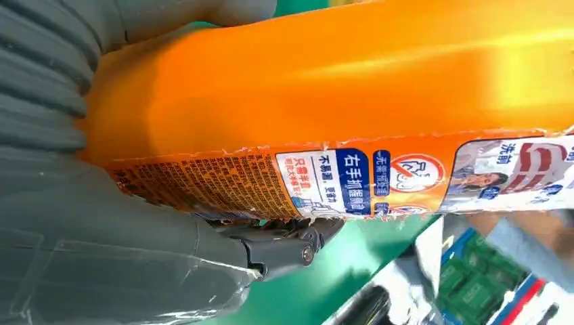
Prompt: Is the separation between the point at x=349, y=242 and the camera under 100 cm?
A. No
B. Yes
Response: B

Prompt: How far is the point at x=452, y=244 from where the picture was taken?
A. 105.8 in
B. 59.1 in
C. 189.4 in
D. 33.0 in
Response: A

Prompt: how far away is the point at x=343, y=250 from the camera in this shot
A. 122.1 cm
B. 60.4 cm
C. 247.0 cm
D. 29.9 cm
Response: B

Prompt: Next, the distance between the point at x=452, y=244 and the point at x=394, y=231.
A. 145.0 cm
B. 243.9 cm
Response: B

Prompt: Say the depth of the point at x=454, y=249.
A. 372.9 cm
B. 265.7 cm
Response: B

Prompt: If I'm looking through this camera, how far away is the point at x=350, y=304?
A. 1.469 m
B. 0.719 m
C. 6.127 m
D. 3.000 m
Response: B

